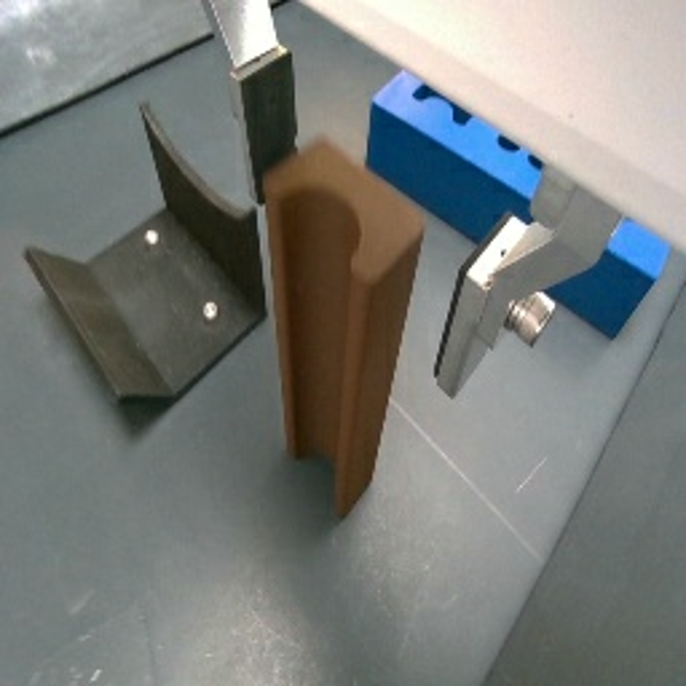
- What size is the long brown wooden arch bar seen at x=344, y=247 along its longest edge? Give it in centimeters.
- 14.7 centimeters
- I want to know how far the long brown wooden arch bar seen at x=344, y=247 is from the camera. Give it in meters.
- 0.143 meters
